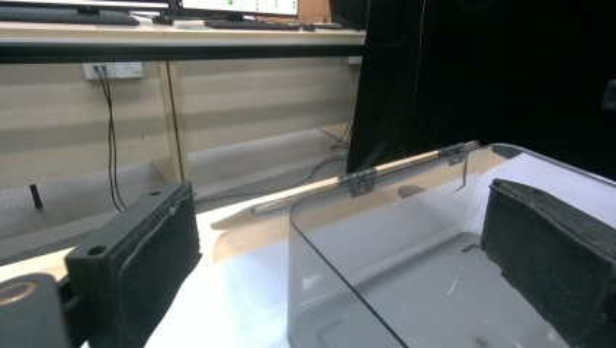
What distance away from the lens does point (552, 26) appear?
100.3 centimetres

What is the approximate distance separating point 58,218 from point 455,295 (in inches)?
61.68

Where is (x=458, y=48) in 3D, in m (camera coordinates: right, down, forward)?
(0.593, -0.499, 1.240)

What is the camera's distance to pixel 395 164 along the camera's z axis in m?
0.223

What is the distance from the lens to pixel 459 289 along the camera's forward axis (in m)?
0.253

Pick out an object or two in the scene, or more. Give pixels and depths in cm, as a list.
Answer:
- open lid (401,166): 22.6 cm

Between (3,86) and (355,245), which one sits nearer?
(355,245)

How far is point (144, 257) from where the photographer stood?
0.066 meters

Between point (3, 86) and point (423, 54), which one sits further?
point (423, 54)

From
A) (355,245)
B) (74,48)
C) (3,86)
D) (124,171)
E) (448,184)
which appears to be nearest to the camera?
(355,245)

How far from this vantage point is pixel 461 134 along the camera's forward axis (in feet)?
4.467

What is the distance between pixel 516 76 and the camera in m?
1.124

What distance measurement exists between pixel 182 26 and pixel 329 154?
111.9 centimetres

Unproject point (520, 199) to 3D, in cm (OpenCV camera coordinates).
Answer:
(5.5, 0.6, 8.1)

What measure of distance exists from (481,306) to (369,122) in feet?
4.080

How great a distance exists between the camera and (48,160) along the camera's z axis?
41.91 inches

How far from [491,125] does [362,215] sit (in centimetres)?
126.6

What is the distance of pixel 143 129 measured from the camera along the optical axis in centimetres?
120.5
